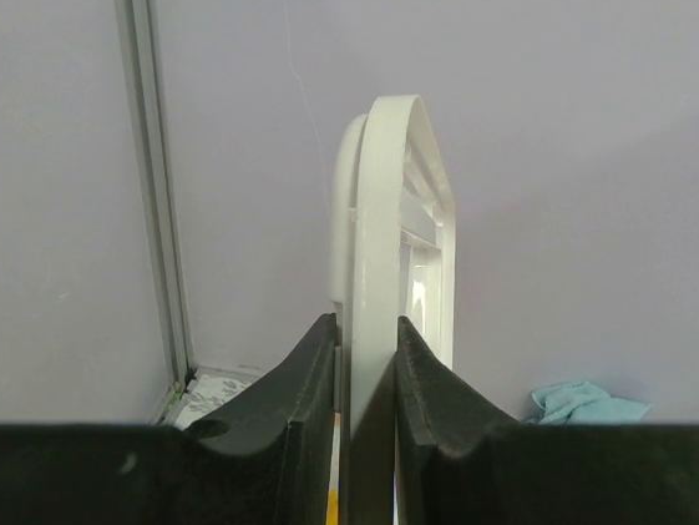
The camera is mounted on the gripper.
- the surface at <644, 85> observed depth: 55.4 cm.
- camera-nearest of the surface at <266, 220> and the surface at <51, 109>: The surface at <51, 109>.
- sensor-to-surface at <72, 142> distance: 54.7 cm.
